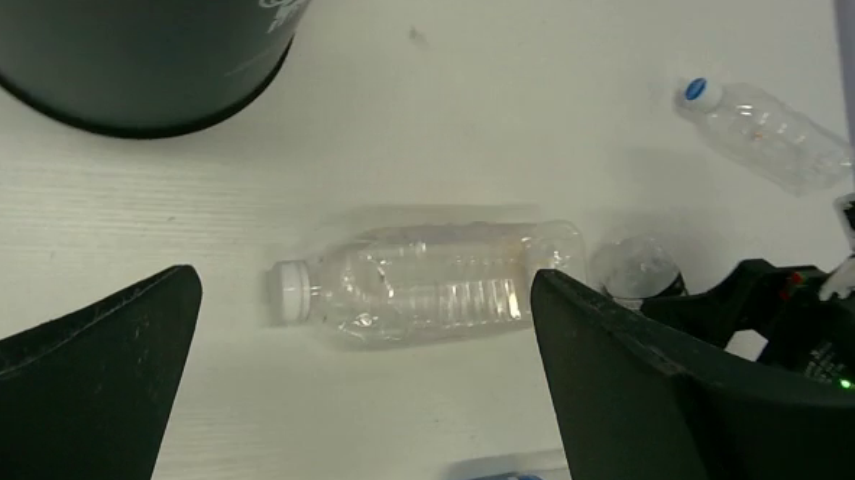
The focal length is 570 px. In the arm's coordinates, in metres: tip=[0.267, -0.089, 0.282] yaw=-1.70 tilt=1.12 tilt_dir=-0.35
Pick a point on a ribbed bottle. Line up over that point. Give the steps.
Ribbed bottle: pixel (430, 284)
Spot straight below the gripper: (220, 303)
Error right in the image ≈ 0.134 m
Error up in the image ≈ 0.014 m
Image right, in the arm's axes = (cos(yaw), sin(yaw)) = (cos(-1.70), sin(-1.70)) = (-0.129, -0.992)
Image up, in the arm's axes = (-sin(yaw), cos(yaw)) = (0.992, -0.129)
Move = error right × image right + error up × image up = 0.134 × (-0.129, -0.992) + 0.014 × (0.992, -0.129) = (-0.003, -0.135) m
New position = tip + move = (0.267, -0.089) + (-0.003, -0.135) = (0.264, -0.224) m
Length of the move = √((-0.003)² + (-0.135)²) = 0.135 m
Lined up already (within 0.02 m)? 0.135 ≥ 0.02, so no
